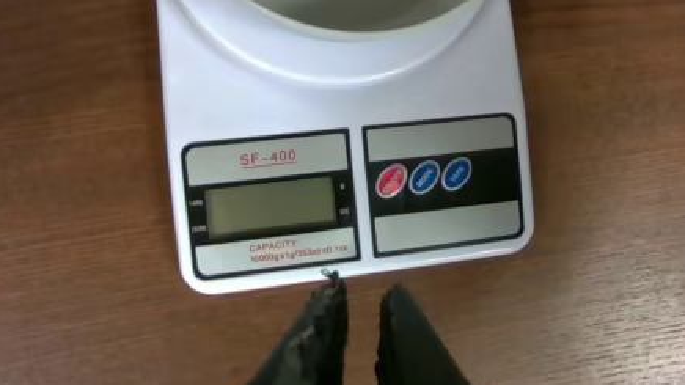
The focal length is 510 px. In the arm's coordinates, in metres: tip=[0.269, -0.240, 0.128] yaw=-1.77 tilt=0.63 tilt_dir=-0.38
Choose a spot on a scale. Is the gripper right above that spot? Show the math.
Scale: at (349, 153)
Where the gripper would land: (331, 257)
Gap right in the image ≈ 0.006 m
Gap up in the image ≈ 0.043 m
Image right, in the arm's axes = (cos(yaw), sin(yaw)) = (cos(-1.77), sin(-1.77)) = (-0.198, -0.980)
Image up, in the arm's axes = (-sin(yaw), cos(yaw)) = (0.980, -0.198)
Move = gap right × image right + gap up × image up = 0.006 × (-0.198, -0.980) + 0.043 × (0.980, -0.198) = (0.041, -0.014) m
New position = tip + move = (0.269, -0.240) + (0.041, -0.014) = (0.310, -0.254) m
Length of the move = √(0.041² + (-0.014)²) = 0.043 m
Lined up (within 0.02 m)? 0.043 ≥ 0.02, so no
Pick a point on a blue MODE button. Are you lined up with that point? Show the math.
Blue MODE button: at (457, 170)
Where the gripper would land: (331, 257)
Gap right in the image ≈ 0.054 m
Gap up in the image ≈ 0.037 m
Image right, in the arm's axes = (cos(yaw), sin(yaw)) = (cos(-1.77), sin(-1.77)) = (-0.198, -0.980)
Image up, in the arm's axes = (-sin(yaw), cos(yaw)) = (0.980, -0.198)
Move = gap right × image right + gap up × image up = 0.054 × (-0.198, -0.980) + 0.037 × (0.980, -0.198) = (0.026, -0.060) m
New position = tip + move = (0.269, -0.240) + (0.026, -0.060) = (0.295, -0.300) m
Length of the move = √(0.026² + (-0.060)²) = 0.065 m
Lined up (within 0.02 m)? 0.065 ≥ 0.02, so no
